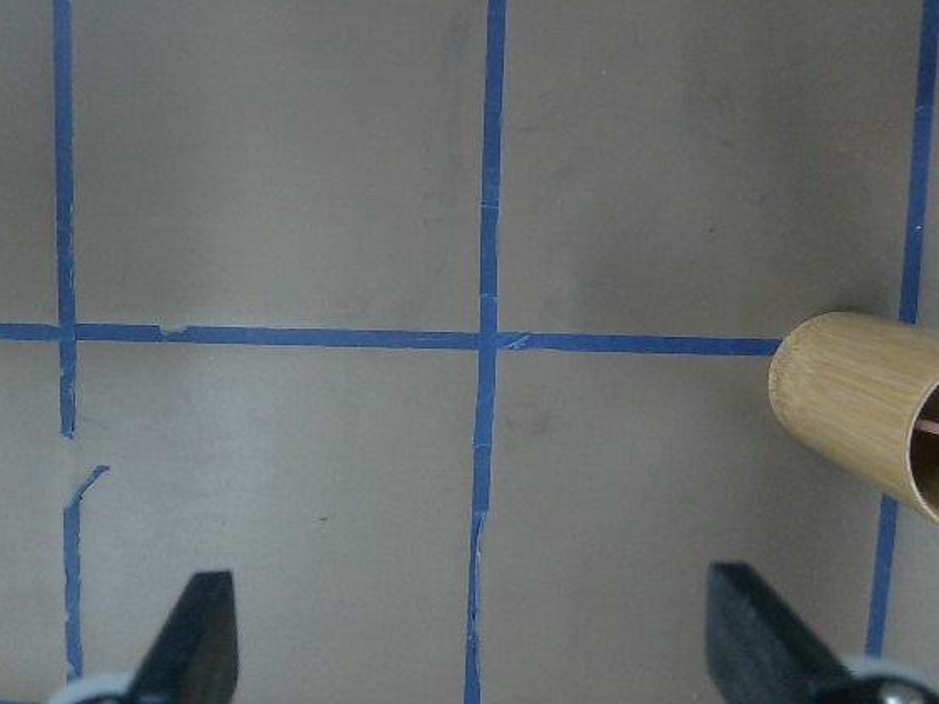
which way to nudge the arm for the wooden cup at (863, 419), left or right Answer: Right.
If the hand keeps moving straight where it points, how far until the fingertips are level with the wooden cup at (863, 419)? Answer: Around 18.3cm.
